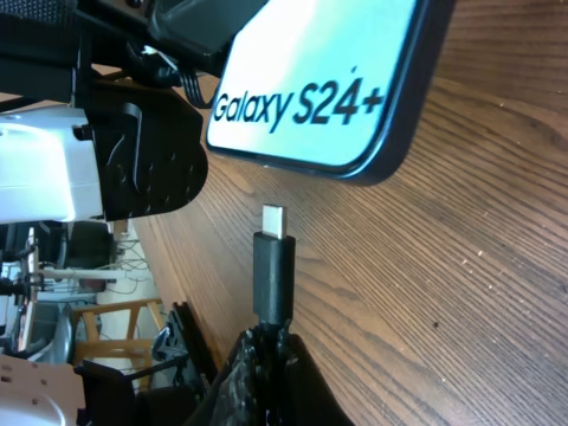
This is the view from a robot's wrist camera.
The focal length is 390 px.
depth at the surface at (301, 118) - 0.080 m
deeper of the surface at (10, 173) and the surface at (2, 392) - The surface at (2, 392)
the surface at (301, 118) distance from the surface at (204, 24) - 0.057 m
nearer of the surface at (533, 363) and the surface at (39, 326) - The surface at (533, 363)
